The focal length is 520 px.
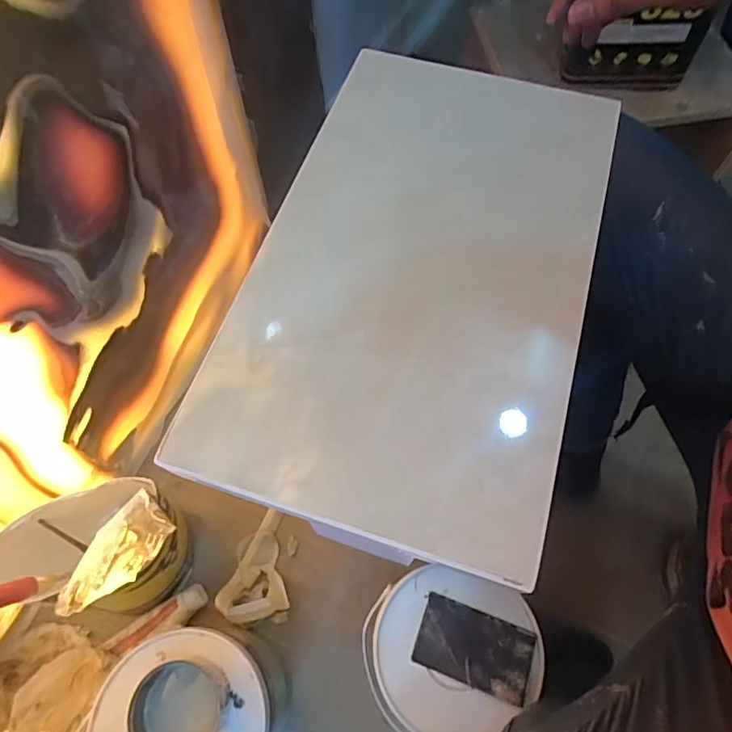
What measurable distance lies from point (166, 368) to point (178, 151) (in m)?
0.335

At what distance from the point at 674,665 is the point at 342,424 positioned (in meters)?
0.328

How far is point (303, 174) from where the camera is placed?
35.3 cm

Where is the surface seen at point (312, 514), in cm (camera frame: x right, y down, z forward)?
(-2.7, 7.4, 26.2)

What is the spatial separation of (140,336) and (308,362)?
0.507m

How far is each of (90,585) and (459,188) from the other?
0.499 meters

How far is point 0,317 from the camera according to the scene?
0.506 meters

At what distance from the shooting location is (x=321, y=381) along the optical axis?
0.290 m

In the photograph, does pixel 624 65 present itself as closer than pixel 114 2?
No

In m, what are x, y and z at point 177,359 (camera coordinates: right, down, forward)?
(-0.309, -0.011, 0.854)

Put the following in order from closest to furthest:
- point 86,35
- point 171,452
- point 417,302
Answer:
point 171,452 → point 417,302 → point 86,35

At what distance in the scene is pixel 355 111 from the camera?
0.382m

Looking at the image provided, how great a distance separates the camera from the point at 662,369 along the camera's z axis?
0.501 meters

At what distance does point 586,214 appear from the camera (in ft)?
1.110

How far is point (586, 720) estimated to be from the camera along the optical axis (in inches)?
14.03

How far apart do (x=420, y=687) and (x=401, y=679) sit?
0.021m

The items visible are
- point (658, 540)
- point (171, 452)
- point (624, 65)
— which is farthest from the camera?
point (658, 540)

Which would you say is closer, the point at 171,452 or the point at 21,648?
the point at 171,452

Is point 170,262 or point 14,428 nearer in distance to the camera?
point 14,428

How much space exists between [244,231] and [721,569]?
2.439 feet

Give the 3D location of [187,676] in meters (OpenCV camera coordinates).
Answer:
(-0.181, 0.315, 0.529)

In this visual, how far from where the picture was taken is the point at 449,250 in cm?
33.2

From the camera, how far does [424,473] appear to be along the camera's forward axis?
0.268 metres
